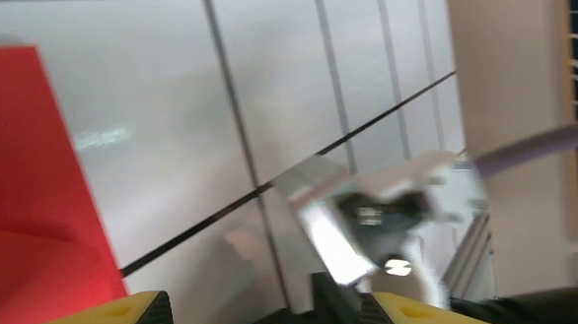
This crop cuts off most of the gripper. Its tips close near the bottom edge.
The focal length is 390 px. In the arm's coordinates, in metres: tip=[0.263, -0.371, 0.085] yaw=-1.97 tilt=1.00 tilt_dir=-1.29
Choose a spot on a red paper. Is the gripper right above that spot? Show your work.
Red paper: at (5, 204)
Where the gripper would land: (112, 274)
Gap right in the picture ≈ -0.036 m
Gap up in the picture ≈ 0.025 m
Picture right, in the arm's axes = (cos(yaw), sin(yaw)) = (cos(-1.97), sin(-1.97)) = (-0.389, -0.921)
Picture up, in the arm's axes = (-sin(yaw), cos(yaw)) = (0.921, -0.389)
Move = gap right × picture right + gap up × picture up = -0.036 × (-0.389, -0.921) + 0.025 × (0.921, -0.389) = (0.037, 0.023) m
Goal = tip + move = (0.263, -0.371) + (0.037, 0.023) = (0.300, -0.348) m
Length of the move = √(0.037² + 0.023²) = 0.044 m
Lined up (within 0.02 m)? 0.044 ≥ 0.02, so no
